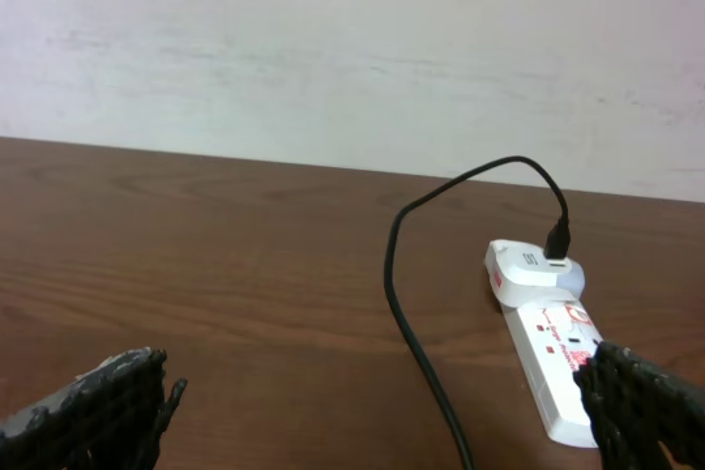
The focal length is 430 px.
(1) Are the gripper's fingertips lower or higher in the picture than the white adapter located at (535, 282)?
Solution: lower
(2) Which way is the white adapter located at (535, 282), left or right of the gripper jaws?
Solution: right
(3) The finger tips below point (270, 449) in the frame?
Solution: no
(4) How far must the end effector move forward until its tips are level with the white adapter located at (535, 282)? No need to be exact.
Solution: about 21 cm
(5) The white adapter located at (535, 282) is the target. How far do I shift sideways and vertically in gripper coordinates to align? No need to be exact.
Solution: right 13 cm, down 10 cm
